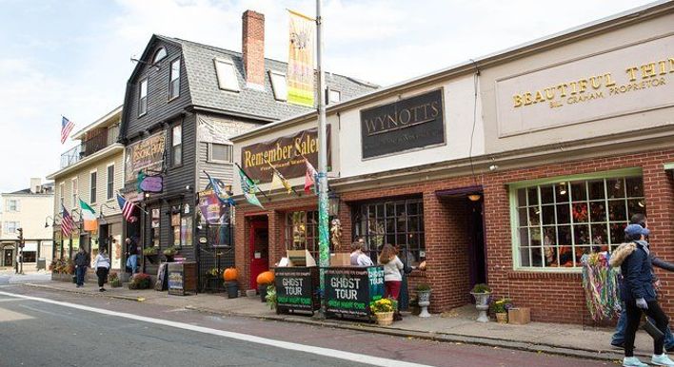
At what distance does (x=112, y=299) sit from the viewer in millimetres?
19062

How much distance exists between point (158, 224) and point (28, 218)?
163ft

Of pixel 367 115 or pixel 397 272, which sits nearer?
pixel 397 272

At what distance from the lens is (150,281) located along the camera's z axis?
22.7m

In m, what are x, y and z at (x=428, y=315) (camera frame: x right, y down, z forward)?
(1.90, 2.72, 12.02)

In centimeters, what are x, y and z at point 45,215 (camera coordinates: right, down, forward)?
(-3315, 362, 6619)

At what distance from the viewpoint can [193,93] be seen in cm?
2177

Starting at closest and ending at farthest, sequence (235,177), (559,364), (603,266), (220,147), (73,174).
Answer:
1. (559,364)
2. (603,266)
3. (235,177)
4. (220,147)
5. (73,174)

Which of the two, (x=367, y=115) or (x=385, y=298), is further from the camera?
(x=367, y=115)

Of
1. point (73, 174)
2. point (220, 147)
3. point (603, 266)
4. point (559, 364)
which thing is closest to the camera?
point (559, 364)

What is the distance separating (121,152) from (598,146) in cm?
2332

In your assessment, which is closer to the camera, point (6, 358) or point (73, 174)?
point (6, 358)

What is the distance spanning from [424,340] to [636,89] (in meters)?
5.44

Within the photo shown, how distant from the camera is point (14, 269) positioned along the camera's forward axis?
59000mm

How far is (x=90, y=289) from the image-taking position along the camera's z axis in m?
23.6

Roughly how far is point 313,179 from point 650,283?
8203 millimetres

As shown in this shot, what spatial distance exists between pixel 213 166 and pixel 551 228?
1406 cm

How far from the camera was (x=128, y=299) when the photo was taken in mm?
18938

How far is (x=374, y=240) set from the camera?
14344mm

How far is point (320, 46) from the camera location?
42.9 feet

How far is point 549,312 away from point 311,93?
6.76 m

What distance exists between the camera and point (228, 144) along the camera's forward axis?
74.0ft

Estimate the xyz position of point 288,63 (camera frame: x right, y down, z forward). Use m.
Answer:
(-1.05, -2.64, 12.75)
